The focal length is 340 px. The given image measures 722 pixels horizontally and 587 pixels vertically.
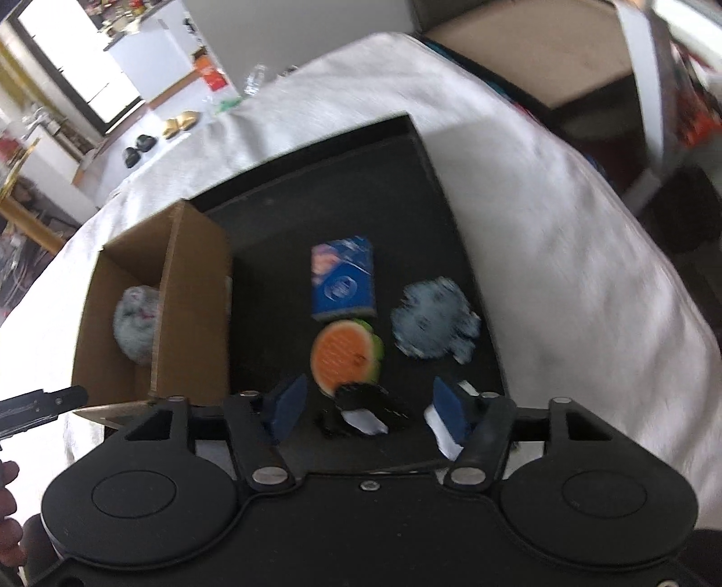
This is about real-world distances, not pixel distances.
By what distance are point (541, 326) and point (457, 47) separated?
47.4 centimetres

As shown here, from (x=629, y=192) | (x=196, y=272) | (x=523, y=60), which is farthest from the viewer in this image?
(x=629, y=192)

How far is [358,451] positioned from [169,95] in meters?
2.706

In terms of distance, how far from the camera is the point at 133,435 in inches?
2.51

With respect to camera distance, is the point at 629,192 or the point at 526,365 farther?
the point at 629,192

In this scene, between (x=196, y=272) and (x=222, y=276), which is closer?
(x=196, y=272)

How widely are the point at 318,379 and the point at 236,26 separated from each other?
1.409 m

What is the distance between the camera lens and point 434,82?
375 millimetres

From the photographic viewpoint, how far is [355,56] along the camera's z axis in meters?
0.465

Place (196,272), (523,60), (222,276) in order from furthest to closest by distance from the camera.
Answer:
1. (523,60)
2. (222,276)
3. (196,272)

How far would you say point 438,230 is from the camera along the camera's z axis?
28.7 cm

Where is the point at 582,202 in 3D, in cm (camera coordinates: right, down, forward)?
(18.9, -8.6, 24.8)

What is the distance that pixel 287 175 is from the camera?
1.206 feet

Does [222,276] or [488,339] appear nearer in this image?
[488,339]

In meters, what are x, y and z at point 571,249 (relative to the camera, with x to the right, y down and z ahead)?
(0.165, -0.040, 0.239)

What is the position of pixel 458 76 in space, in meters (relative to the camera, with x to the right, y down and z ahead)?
(0.116, -0.291, 0.362)

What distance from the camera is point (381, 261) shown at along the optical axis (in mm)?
289

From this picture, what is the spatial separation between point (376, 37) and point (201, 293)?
537mm

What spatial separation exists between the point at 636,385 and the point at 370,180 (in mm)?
307

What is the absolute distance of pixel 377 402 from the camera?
0.687 feet

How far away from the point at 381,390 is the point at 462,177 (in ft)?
0.697

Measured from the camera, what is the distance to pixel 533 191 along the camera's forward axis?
10.58 inches

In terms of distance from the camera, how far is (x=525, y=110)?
325 mm
